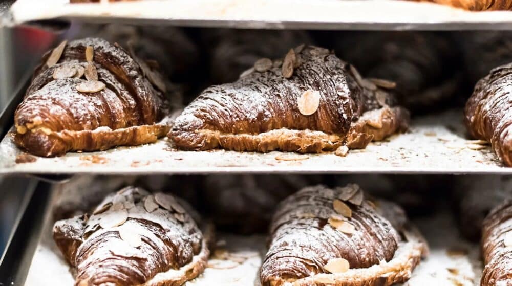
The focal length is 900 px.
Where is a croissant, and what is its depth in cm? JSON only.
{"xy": [291, 108], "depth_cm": 63.5}
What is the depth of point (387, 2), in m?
0.628
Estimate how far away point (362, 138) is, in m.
0.640
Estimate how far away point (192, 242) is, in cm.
65.7
